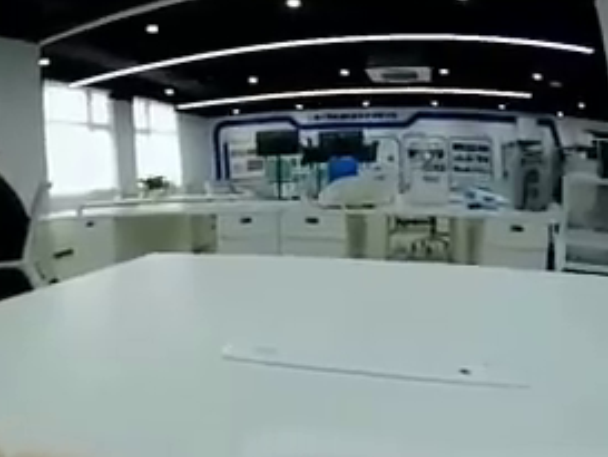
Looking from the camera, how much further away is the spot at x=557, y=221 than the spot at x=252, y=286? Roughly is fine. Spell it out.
One hundred seventy-one centimetres
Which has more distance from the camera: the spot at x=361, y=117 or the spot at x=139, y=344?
The spot at x=361, y=117
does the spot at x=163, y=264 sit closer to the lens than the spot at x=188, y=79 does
Yes
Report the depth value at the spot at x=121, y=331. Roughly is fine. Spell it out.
Fifty-two centimetres
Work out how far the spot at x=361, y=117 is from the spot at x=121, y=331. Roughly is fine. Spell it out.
Five hundred ninety-eight centimetres
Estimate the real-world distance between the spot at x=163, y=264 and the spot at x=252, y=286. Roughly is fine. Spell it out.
Thirty-one centimetres
